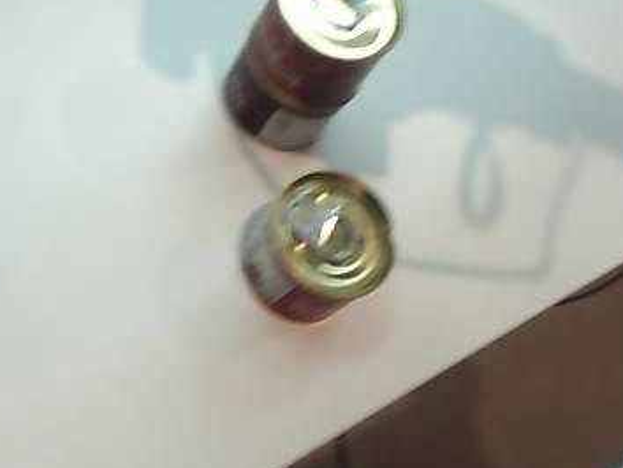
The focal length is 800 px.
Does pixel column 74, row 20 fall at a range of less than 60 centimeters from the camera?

yes

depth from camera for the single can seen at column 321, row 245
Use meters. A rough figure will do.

That's 0.31 meters.

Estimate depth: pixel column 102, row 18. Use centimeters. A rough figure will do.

Roughly 35 centimeters.

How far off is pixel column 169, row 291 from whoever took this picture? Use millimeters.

Somewhere near 317 millimeters.

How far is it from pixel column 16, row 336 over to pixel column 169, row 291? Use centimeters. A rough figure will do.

I'd say 6 centimeters.

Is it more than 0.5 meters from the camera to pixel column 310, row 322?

no

